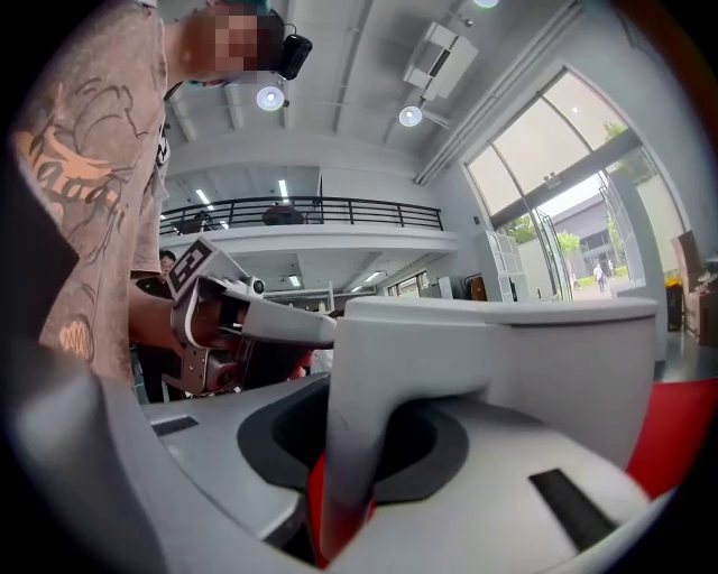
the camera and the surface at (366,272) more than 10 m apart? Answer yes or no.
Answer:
No.
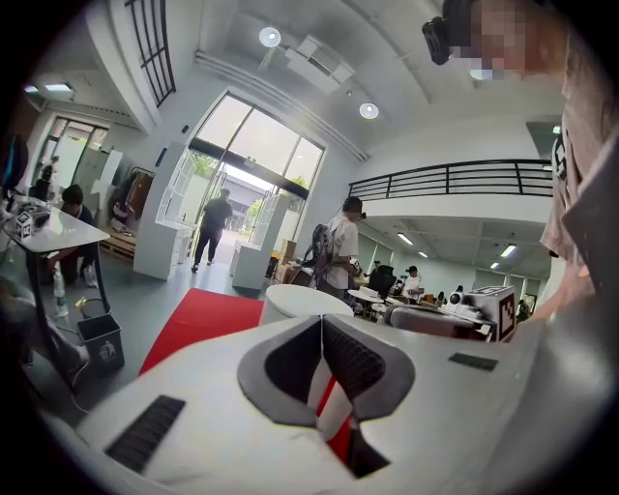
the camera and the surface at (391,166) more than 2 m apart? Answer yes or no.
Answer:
Yes.
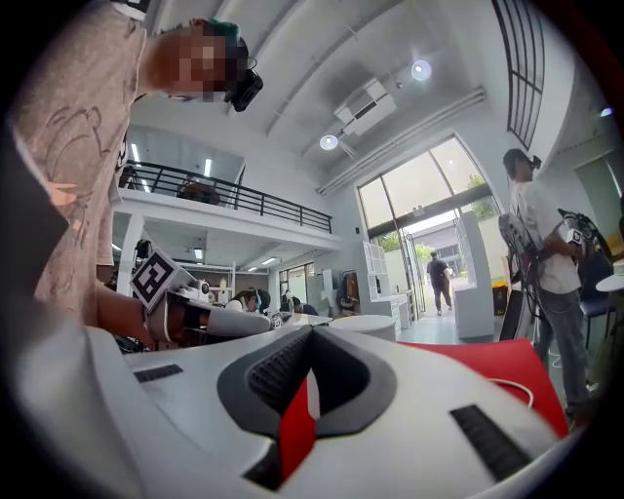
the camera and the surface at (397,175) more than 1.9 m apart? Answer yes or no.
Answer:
Yes.
